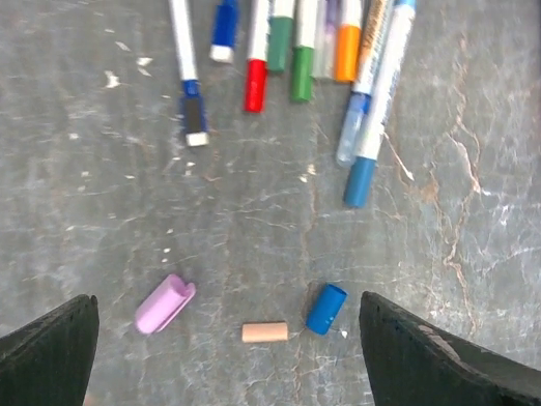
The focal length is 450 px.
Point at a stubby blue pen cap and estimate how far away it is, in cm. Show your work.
Position in the image: (331, 299)
Edge pixels: (314, 330), (338, 287)
Size in the image = sqrt((338 - 314)**2 + (330 - 287)**2) = 49 px
Real size ~ 3.2 cm
Distance from the camera = focal length * real size / size in the image = 450 * 3.2 / 49 = 29.4 cm
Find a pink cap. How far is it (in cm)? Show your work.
Position in the image: (172, 294)
Edge pixels: (139, 330), (183, 283)
Size in the image = sqrt((183 - 139)**2 + (330 - 283)**2) = 64 px
Real size ~ 4.3 cm
Distance from the camera = focal length * real size / size in the image = 450 * 4.3 / 64 = 30.2 cm
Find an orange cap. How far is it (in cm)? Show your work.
Position in the image: (349, 32)
Edge pixels: (343, 81), (350, 26)
Size in the image = sqrt((350 - 343)**2 + (81 - 26)**2) = 55 px
Real size ~ 3.0 cm
Distance from the camera = focal length * real size / size in the image = 450 * 3.0 / 55 = 24.5 cm
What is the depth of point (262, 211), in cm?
29.4
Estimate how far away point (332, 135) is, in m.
0.279
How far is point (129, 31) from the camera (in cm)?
28.7
